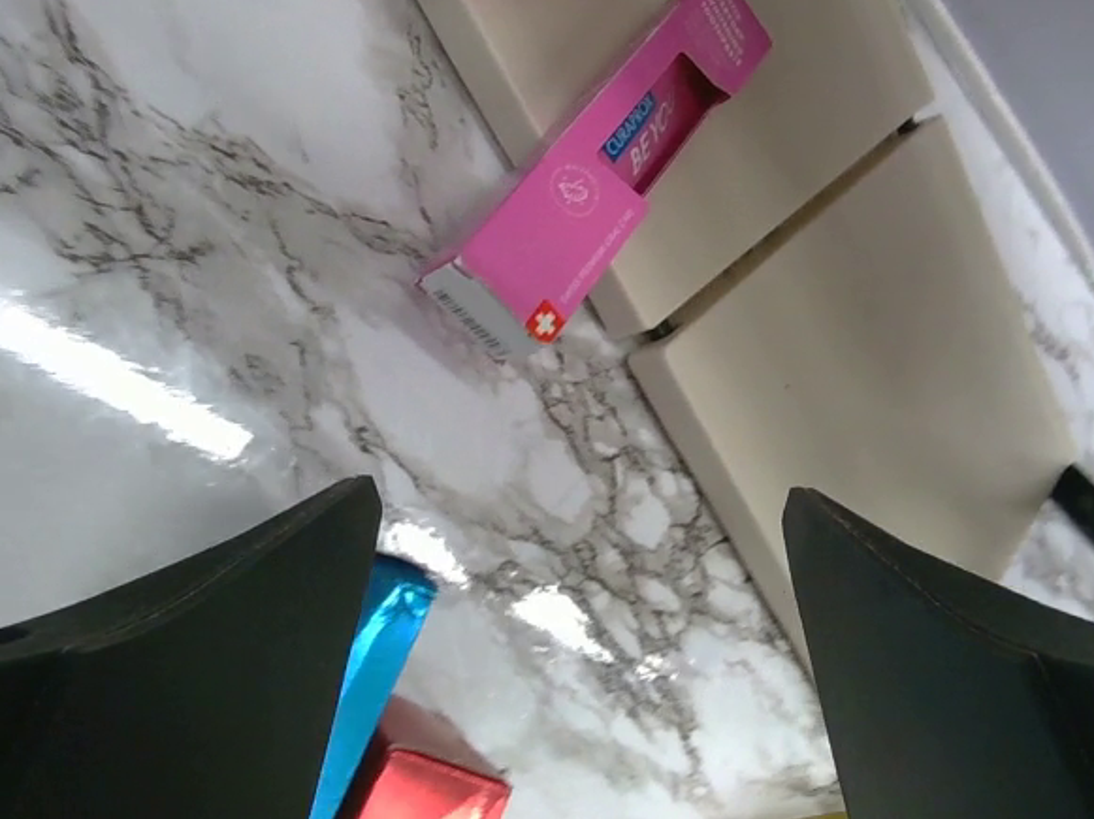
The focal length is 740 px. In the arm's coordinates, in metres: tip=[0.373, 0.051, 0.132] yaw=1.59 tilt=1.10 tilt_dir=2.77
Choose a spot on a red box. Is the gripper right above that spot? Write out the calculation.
Red box: pixel (424, 799)
Going straight down, the gripper lands at: (379, 499)
Gap right in the image ≈ -0.003 m
Gap up in the image ≈ -0.079 m
Image right, in the arm's axes = (cos(yaw), sin(yaw)) = (cos(1.59), sin(1.59)) = (-0.019, 1.000)
Image up, in the arm's axes = (-sin(yaw), cos(yaw)) = (-1.000, -0.019)
Move = gap right * image right + gap up * image up = -0.003 * (-0.019, 1.000) + (-0.079) * (-1.000, -0.019) = (0.079, -0.001) m
New position = tip + move = (0.373, 0.051) + (0.079, -0.001) = (0.452, 0.050) m
Distance to move = sqrt(0.079^2 + (-0.001)^2) = 0.079 m
Lined up (within 0.02 m)? 0.079 >= 0.02, so no
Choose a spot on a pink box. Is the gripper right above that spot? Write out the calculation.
Pink box: pixel (533, 258)
Going straight down, the gripper lands at: (379, 499)
Gap right in the image ≈ 0.018 m
Gap up in the image ≈ 0.067 m
Image right, in the arm's axes = (cos(yaw), sin(yaw)) = (cos(1.59), sin(1.59)) = (-0.019, 1.000)
Image up, in the arm's axes = (-sin(yaw), cos(yaw)) = (-1.000, -0.019)
Move = gap right * image right + gap up * image up = 0.018 * (-0.019, 1.000) + 0.067 * (-1.000, -0.019) = (-0.067, 0.017) m
New position = tip + move = (0.373, 0.051) + (-0.067, 0.017) = (0.306, 0.068) m
Distance to move = sqrt((-0.067)^2 + 0.017^2) = 0.069 m
Lined up (within 0.02 m)? 0.069 >= 0.02, so no
